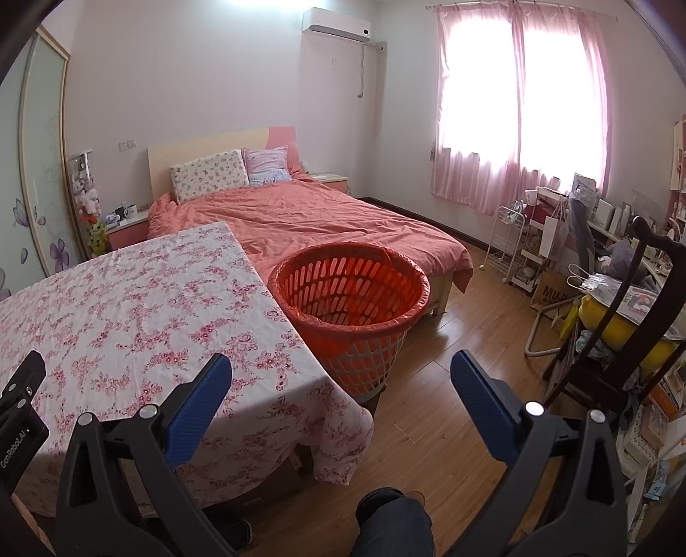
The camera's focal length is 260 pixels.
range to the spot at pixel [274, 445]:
0.28m
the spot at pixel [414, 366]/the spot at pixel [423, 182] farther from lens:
the spot at pixel [423, 182]
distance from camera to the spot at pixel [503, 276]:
1.93m
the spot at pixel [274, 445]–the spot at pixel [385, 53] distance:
3.72m
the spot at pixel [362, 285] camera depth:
0.60m
